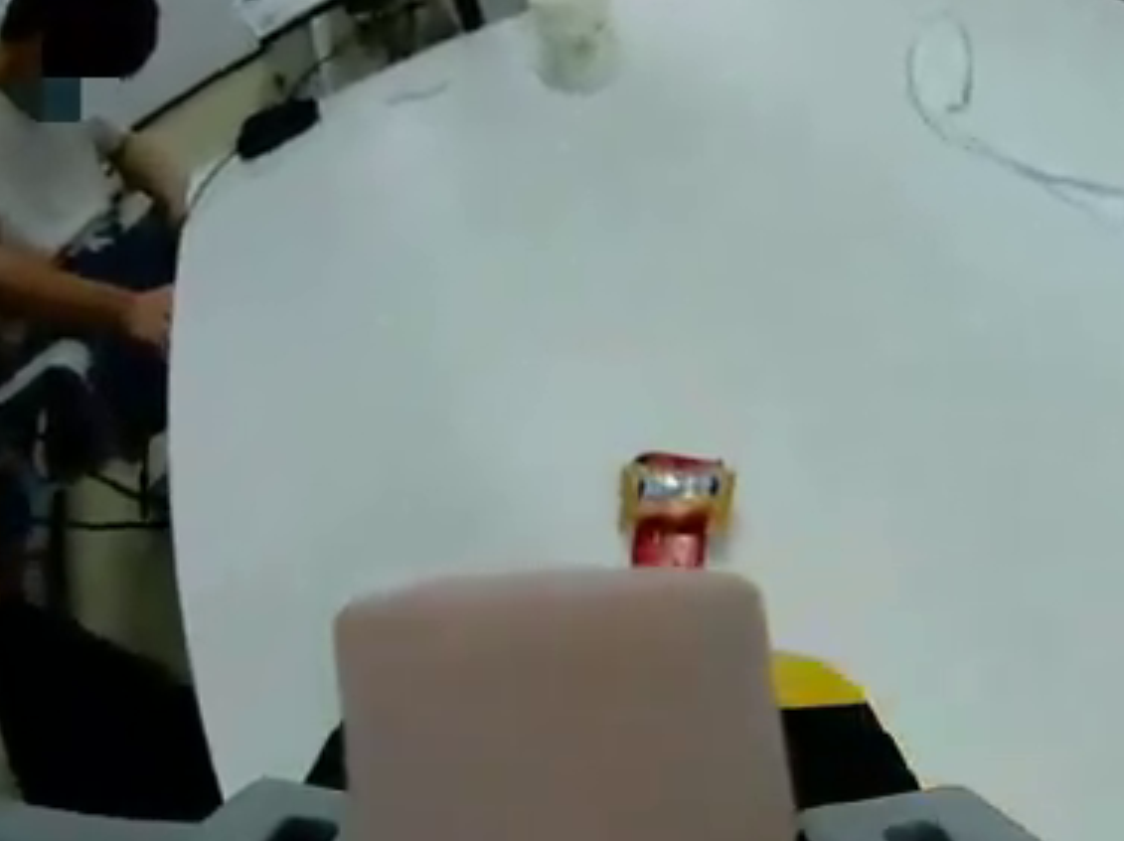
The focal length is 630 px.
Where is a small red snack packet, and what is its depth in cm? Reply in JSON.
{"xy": [672, 502], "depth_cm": 22.7}
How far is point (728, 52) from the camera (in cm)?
51.7
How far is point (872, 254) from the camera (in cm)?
32.4
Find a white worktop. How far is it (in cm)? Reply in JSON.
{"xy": [845, 210], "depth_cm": 35.0}
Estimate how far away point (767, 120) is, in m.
0.43
